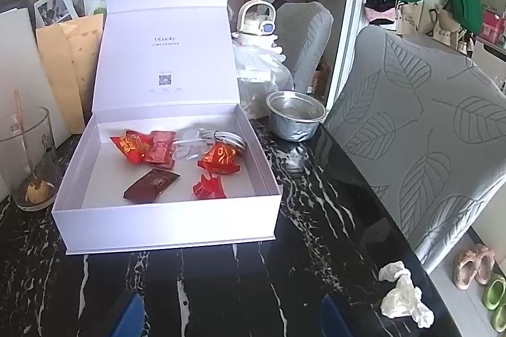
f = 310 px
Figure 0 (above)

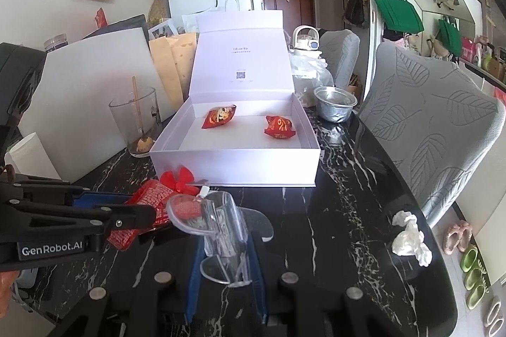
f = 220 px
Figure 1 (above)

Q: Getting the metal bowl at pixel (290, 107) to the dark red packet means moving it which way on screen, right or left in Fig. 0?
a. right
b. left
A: b.
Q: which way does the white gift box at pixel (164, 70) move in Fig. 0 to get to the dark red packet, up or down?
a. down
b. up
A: a.
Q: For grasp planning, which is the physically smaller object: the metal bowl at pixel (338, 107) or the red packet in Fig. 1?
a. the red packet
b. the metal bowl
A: a.
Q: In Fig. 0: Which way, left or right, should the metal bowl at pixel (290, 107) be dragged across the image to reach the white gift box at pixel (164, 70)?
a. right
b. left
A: b.
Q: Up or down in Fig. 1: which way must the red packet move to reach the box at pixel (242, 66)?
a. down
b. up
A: b.
